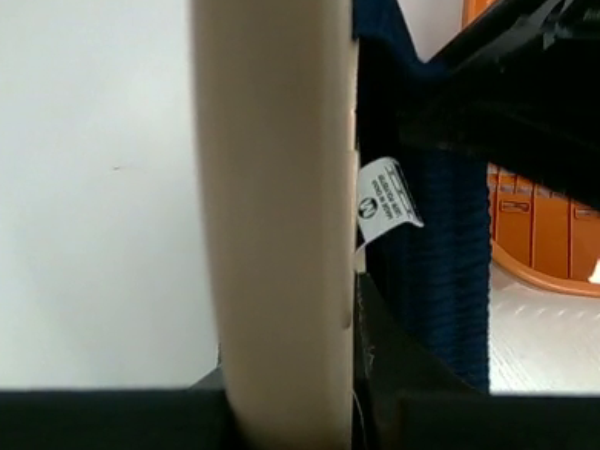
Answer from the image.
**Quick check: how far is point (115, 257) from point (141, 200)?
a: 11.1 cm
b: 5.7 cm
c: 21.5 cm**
b

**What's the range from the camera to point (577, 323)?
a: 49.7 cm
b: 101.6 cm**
a

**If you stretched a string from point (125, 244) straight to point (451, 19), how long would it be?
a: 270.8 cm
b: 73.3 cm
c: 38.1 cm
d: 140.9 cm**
c

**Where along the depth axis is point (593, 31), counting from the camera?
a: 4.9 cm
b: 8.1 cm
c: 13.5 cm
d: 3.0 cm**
c

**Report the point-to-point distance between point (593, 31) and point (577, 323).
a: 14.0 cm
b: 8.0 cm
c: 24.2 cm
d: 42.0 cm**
d

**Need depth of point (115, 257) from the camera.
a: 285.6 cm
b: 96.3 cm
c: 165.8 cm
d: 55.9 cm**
d

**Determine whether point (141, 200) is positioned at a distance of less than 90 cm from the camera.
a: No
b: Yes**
b

